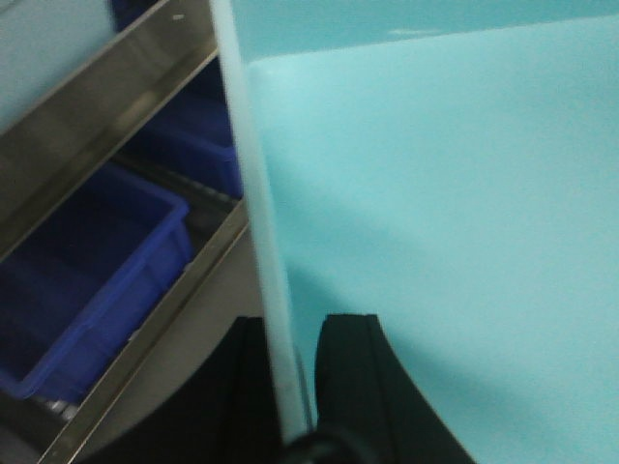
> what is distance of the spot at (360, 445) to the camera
66 millimeters from the camera.
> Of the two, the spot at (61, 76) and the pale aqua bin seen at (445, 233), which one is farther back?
The spot at (61, 76) is more distant.
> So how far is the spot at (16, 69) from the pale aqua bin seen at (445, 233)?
That's roughly 358 millimeters.
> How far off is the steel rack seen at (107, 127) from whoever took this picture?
Maybe 477 millimeters.
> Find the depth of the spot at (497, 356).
Around 167 millimeters.
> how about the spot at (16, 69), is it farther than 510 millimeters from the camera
no
